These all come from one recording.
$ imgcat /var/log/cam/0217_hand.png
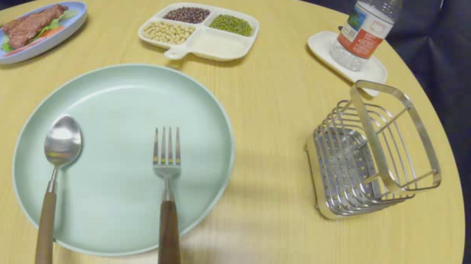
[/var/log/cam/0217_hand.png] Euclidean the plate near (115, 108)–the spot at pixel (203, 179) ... 5 inches.
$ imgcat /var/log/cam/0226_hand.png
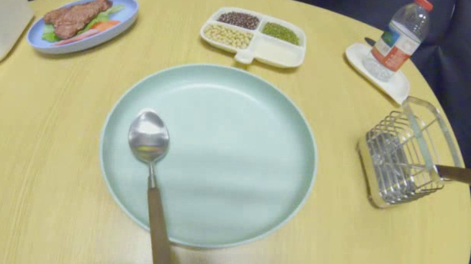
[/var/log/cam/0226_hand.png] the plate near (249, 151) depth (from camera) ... 10 inches.
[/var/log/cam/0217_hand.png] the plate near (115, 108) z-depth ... 9 inches.
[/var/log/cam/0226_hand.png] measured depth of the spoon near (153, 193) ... 7 inches.
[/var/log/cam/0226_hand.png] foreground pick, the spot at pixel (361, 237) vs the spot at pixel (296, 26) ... The spot at pixel (361, 237).
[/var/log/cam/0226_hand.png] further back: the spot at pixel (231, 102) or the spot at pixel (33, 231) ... The spot at pixel (231, 102).
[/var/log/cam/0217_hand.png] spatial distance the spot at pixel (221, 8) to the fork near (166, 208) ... 17 inches.
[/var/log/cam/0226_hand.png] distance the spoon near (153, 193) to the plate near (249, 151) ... 4 inches.
